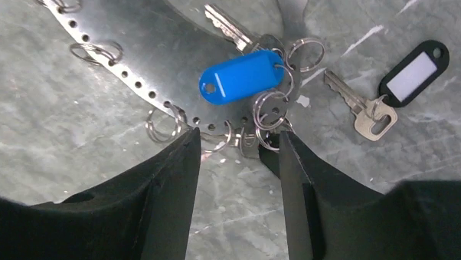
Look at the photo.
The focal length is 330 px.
Which image direction, right or left, takes a centred tool away from the black-tagged key seen at [422, 67]?
Left
If a vertical line swept across the image from right to left, which would it hit last: the black-tagged key seen at [422, 67] or the blue-tagged key seen at [237, 78]?
The blue-tagged key
